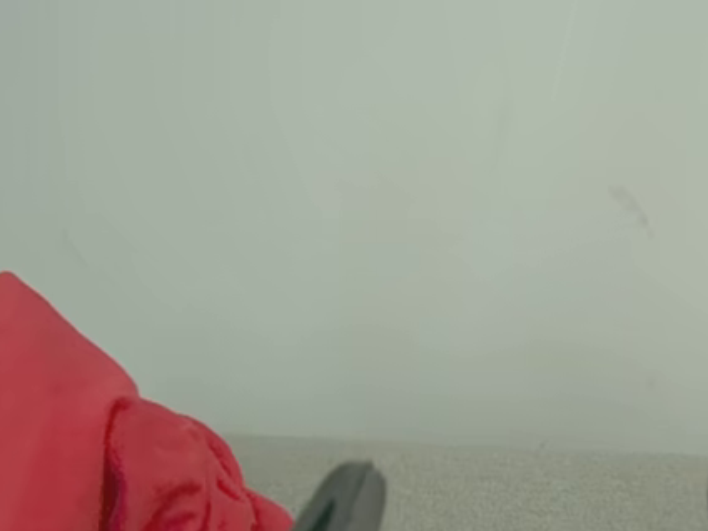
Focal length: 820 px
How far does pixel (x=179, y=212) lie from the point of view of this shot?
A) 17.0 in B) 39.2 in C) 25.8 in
C
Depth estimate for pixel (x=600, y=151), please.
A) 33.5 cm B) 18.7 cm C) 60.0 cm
C
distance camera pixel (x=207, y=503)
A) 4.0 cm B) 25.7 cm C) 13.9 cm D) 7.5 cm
B
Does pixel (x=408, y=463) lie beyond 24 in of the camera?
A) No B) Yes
A
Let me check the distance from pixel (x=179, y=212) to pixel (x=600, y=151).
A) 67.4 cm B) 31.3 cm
B
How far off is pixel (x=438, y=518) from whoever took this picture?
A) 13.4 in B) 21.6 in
A
